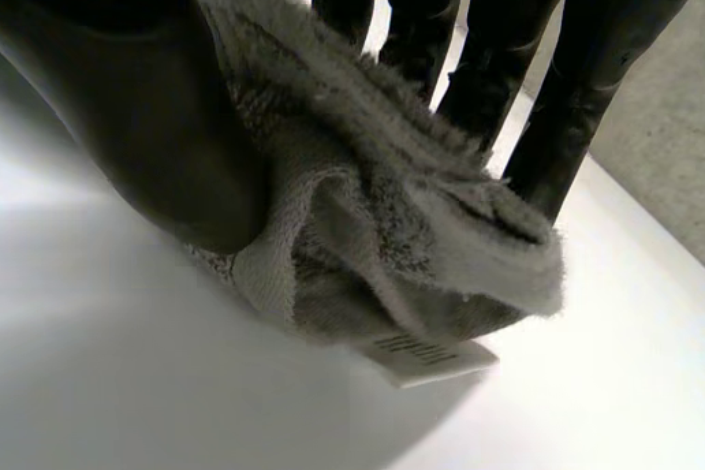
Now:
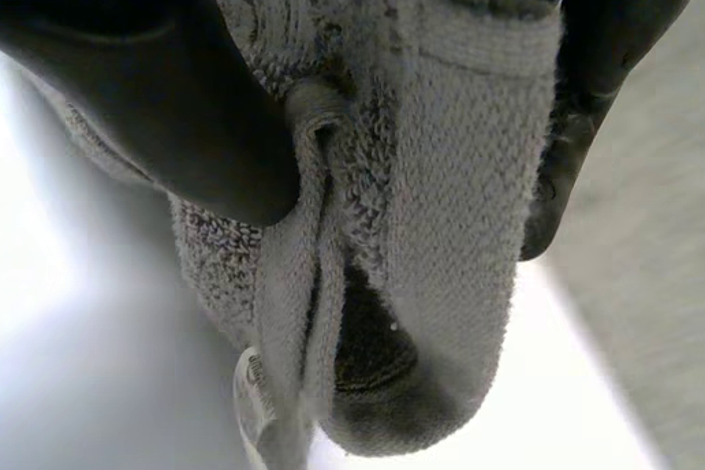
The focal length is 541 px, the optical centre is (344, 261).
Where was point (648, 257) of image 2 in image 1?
out of view
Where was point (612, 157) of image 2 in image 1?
out of view
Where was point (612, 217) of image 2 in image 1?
out of view
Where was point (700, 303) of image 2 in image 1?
out of view
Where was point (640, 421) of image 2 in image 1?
out of view
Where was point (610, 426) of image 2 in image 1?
out of view
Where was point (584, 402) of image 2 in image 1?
out of view
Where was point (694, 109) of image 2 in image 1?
out of view
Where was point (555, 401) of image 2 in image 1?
out of view
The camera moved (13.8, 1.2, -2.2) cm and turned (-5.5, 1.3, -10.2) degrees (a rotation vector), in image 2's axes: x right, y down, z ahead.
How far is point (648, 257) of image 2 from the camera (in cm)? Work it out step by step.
In image 1: out of view, so can't triangulate
Depth by eye: about 51.2 cm
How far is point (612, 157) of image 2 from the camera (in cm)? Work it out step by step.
In image 1: out of view, so can't triangulate
Depth by eye: about 52.3 cm
